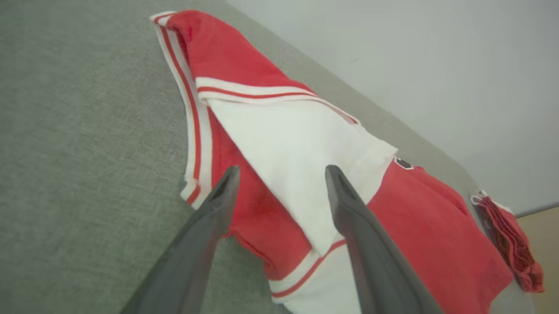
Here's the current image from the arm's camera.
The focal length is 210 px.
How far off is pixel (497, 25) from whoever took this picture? Roughly 411mm.
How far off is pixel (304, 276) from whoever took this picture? Roughly 131mm.
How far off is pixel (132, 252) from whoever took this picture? Roughly 104mm.
